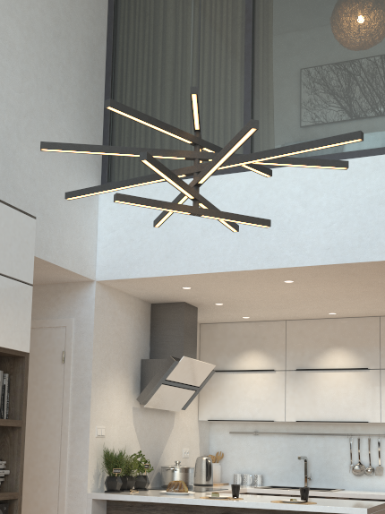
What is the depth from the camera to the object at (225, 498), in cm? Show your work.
Edge pixels: (200, 498), (244, 498)
Real size parallel to the image plane ≈ 30.5 cm
Size in pixels = 244 - 200 = 44 px
Focal length ≈ 790 px
Depth = focal length × real size / size in pixels = 790 × 30.5 / 44 = 547.6 cm
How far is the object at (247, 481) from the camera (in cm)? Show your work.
Edge pixels: (233, 479), (263, 480)
Real size parallel to the image plane ≈ 28.8 cm
Size in pixels = √((263 - 233)² + (480 - 479)²) = 30 px
Depth = focal length × real size / size in pixels = 790 × 28.8 / 30 = 758.4 cm
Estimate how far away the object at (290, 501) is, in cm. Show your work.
Edge pixels: (278, 500), (308, 502)
Real size parallel to the image plane ≈ 19.5 cm
Size in pixels = √((308 - 278)² + (502 - 500)²) = 30 px
Depth = focal length × real size / size in pixels = 790 × 19.5 / 30 = 513.5 cm
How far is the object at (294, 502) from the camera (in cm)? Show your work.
Edge pixels: (271, 501), (316, 502)
Real size parallel to the image plane ≈ 29.6 cm
Size in pixels = √((316 - 271)² + (502 - 501)²) = 45 px
Depth = focal length × real size / size in pixels = 790 × 29.6 / 45 = 519.6 cm
